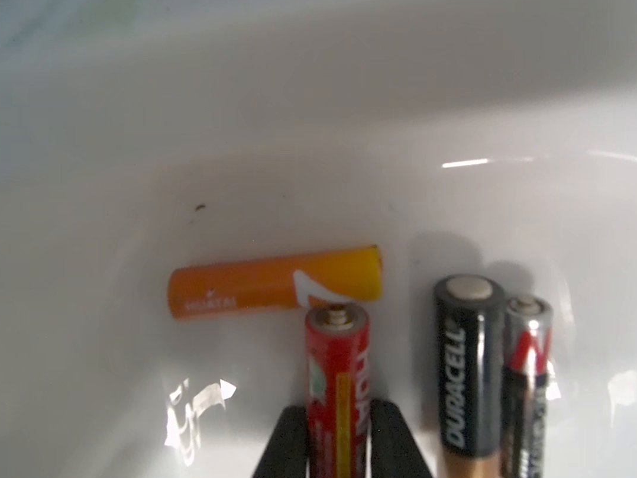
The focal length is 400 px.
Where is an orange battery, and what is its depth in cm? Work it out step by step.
Pixel: (341, 275)
Edges: (168, 296), (381, 272)
Apparent size = sqrt((381 - 168)^2 + (296 - 272)^2) = 214 px
True size ≈ 4.3 cm
Distance = focal length * true size / apparent size = 400 * 4.3 / 214 = 8.0 cm
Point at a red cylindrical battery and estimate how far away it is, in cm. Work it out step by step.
Pixel: (337, 323)
Edges: (307, 409), (369, 408)
Apparent size = sqrt((369 - 307)^2 + (409 - 408)^2) = 62 px
True size ≈ 1.2 cm
Distance = focal length * true size / apparent size = 400 * 1.2 / 62 = 7.7 cm
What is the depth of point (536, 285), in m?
0.082
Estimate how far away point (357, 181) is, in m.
0.079
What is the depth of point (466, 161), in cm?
7.7
